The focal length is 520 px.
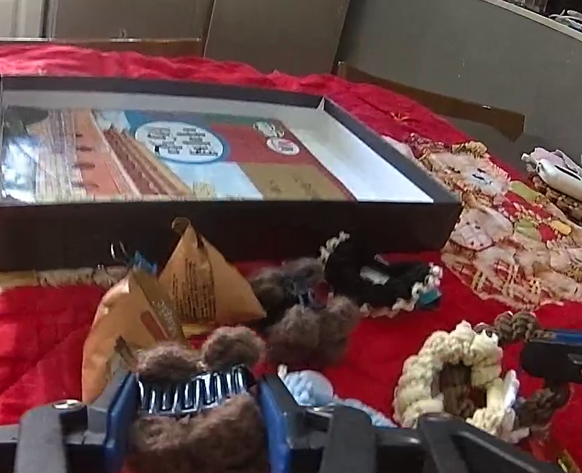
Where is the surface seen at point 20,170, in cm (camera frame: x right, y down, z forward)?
(-17.7, -4.6, 30.5)

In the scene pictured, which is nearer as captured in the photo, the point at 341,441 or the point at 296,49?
the point at 341,441

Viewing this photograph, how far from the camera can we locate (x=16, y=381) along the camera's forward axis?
0.598 ft

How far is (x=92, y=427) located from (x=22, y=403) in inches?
4.02

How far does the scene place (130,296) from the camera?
18.7 centimetres

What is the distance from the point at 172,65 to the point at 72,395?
0.486m

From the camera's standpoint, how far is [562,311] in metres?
0.367

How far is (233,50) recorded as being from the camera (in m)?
1.500

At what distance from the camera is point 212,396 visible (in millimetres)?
138

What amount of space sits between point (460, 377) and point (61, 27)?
137.5cm

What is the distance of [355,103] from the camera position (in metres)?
0.685

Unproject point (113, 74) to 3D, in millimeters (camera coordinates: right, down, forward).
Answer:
(-193, -185, 531)

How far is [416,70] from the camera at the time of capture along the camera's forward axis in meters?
1.460

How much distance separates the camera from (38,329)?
208 mm

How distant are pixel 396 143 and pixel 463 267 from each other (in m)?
0.225

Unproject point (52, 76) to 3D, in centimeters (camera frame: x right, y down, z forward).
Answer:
(-19.6, -13.8, 38.3)

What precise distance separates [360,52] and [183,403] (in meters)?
1.677

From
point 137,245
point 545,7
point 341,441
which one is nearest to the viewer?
point 341,441

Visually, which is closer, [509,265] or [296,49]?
[509,265]

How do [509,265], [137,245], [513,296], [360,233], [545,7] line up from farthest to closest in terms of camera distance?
[545,7]
[509,265]
[513,296]
[360,233]
[137,245]

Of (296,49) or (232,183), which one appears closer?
(232,183)

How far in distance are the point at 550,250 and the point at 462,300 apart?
20.1 centimetres

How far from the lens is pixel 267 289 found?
246 millimetres
